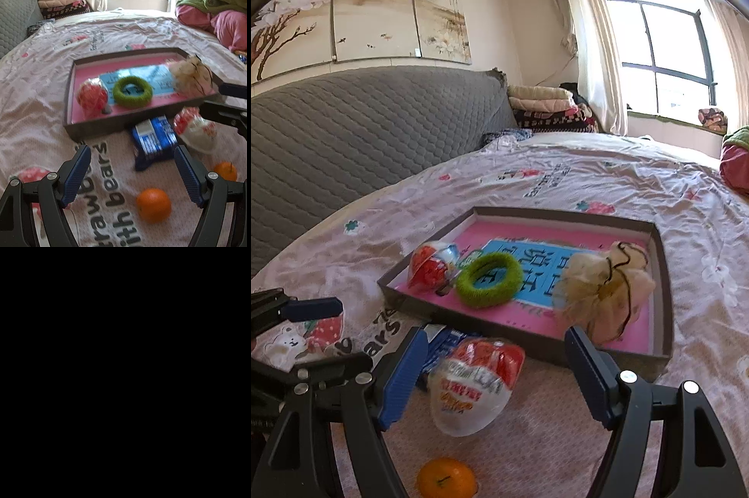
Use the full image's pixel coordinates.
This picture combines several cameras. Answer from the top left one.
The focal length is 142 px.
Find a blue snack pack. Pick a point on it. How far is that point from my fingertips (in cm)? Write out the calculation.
Where the fingertips would meet: pixel (133, 146), depth: about 13.1 cm
Blue snack pack: pixel (155, 138), depth: about 17.4 cm
Forward = object depth - fingertip depth = 17.4 - 13.1 = 4.3 cm
Right of the fingertips: about 2.6 cm
Down from the fingertips: about 0.1 cm
Total distance = sqrt(forward^2 + right^2 + down^2) = sqrt(4.3^2 + 2.6^2 + 0.1^2) = 5.0 cm
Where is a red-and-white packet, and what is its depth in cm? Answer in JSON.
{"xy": [92, 96], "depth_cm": 20.0}
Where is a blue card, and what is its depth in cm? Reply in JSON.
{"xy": [155, 76], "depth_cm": 31.7}
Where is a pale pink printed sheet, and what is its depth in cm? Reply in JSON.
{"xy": [21, 94], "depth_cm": 26.2}
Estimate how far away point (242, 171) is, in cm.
15.0
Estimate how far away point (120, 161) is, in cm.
17.3
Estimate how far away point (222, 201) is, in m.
0.049
